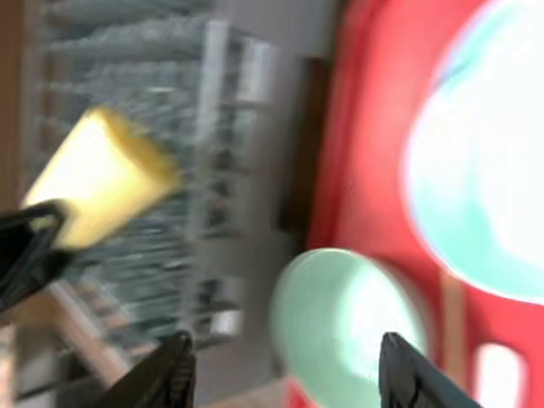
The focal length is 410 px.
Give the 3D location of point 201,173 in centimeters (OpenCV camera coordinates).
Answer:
(-5.0, -2.2, 29.5)

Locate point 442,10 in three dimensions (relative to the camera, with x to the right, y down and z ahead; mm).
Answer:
(111, -126, 259)

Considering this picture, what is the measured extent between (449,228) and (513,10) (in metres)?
0.124

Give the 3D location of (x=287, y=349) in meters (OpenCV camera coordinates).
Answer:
(0.012, 0.112, 0.313)

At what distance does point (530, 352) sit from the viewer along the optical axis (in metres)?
0.230

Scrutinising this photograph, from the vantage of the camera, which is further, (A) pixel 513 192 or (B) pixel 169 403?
(A) pixel 513 192

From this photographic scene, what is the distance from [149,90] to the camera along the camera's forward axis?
0.514 metres

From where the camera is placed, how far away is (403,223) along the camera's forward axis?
0.944ft

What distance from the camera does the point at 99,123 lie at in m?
0.282

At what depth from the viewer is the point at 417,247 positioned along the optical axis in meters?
0.280

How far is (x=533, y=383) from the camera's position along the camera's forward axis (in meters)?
0.230

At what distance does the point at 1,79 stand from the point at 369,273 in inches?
25.30

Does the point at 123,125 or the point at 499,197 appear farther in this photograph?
the point at 123,125

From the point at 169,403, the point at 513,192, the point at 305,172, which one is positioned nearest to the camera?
the point at 169,403

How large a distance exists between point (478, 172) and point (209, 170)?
181 millimetres

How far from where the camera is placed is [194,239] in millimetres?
304

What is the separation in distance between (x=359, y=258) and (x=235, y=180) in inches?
4.38

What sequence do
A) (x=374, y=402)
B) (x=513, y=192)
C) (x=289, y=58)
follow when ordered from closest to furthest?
(x=513, y=192) → (x=374, y=402) → (x=289, y=58)

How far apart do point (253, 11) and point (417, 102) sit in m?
0.131

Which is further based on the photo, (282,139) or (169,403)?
(282,139)

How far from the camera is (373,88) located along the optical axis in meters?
0.300

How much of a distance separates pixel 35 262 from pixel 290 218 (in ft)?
0.653

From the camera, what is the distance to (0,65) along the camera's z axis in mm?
631
